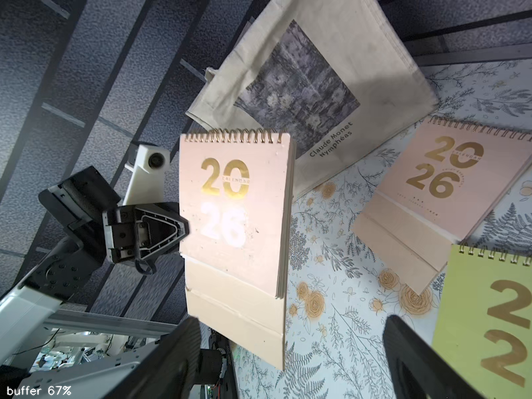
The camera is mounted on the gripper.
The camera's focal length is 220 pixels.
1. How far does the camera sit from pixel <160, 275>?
75.6 centimeters
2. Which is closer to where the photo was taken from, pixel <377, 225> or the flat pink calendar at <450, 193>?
the flat pink calendar at <450, 193>
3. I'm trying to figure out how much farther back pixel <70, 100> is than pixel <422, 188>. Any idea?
21.3 centimeters
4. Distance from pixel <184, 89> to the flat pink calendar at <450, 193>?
57.8 centimeters
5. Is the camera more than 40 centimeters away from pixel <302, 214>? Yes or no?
yes
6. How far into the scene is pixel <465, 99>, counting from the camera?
30.9 centimeters
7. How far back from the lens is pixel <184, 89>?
56.5 centimeters
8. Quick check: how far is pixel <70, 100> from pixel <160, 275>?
49.1 centimeters
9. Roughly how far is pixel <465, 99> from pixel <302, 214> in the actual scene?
34.7 centimeters
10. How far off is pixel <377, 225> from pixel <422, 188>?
8.3 centimeters
